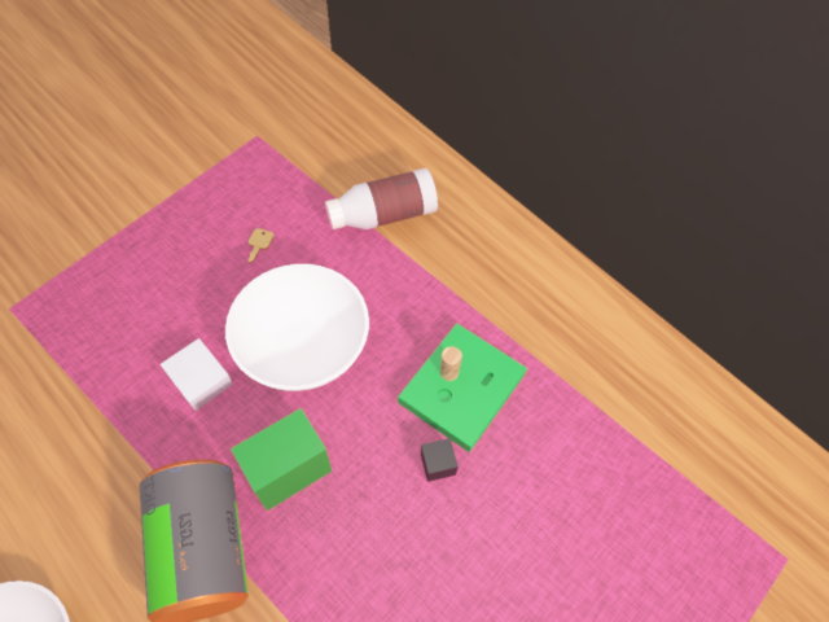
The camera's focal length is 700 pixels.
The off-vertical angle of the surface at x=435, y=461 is 90°.
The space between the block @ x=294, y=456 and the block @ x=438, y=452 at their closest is 8.0 centimetres.
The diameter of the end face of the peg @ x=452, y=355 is 1.8 centimetres.
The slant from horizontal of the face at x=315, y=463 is 89°.
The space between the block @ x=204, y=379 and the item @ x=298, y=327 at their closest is 1.8 centimetres.
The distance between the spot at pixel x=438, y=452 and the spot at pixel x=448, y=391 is 6.5 centimetres.
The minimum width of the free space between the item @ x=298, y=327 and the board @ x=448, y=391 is 5.2 centimetres.
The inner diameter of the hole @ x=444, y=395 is 1.3 centimetres.
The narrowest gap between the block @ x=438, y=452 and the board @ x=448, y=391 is 0.7 centimetres.
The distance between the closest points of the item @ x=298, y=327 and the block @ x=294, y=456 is 2.4 centimetres.
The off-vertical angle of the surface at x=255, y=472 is 90°.
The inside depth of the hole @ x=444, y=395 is 0.4 centimetres.
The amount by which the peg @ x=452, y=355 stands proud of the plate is 3.6 centimetres.
